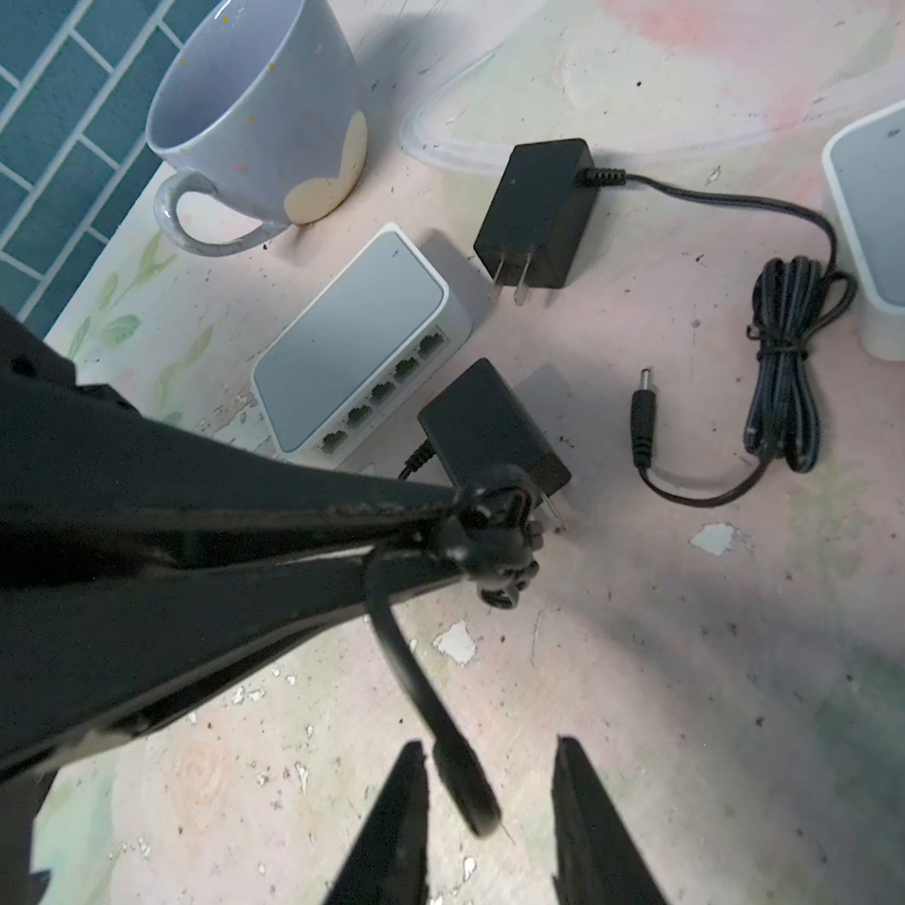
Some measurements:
> If a background remover erased everything farther away than the nearer of the plug and the adapter, would the plug be erased?
A. no B. yes
A
> Compared with the plug, does the adapter need the focus ring turned more toward infinity?
A. yes B. no
A
